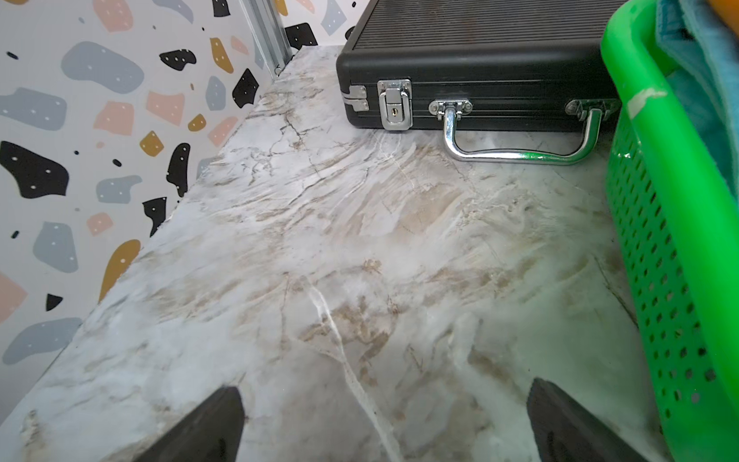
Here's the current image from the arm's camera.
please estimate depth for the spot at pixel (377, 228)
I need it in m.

0.226 m

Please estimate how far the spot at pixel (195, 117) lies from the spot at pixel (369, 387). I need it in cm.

35.2 cm

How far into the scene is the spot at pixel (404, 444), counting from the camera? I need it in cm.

14.5 cm

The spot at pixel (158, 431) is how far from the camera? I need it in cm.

17.1 cm

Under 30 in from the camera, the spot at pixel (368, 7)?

yes

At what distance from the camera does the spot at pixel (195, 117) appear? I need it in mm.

362 mm

